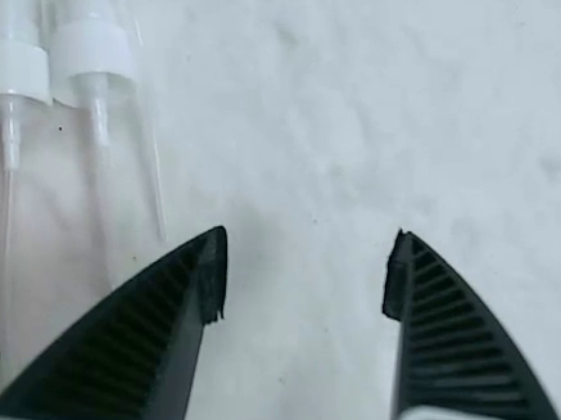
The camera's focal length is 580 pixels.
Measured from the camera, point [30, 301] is 0.172 meters away.
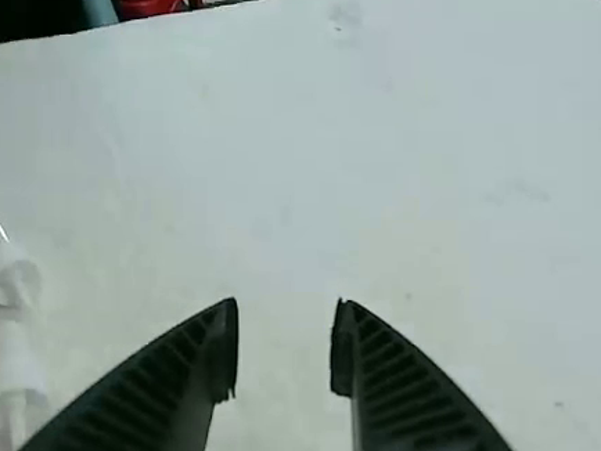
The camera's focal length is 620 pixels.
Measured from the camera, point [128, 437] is 0.089 meters away.
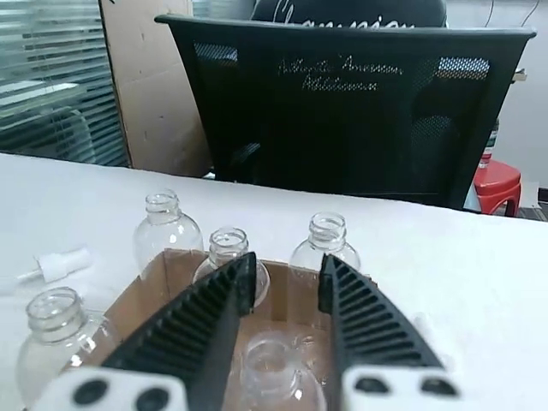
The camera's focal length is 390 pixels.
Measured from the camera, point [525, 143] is 2.026 meters away.
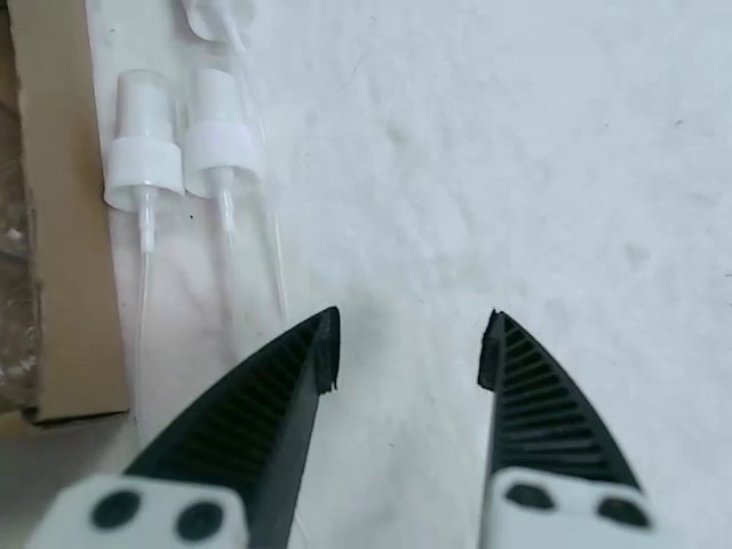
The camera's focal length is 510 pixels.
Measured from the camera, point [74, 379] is 0.134 meters away.
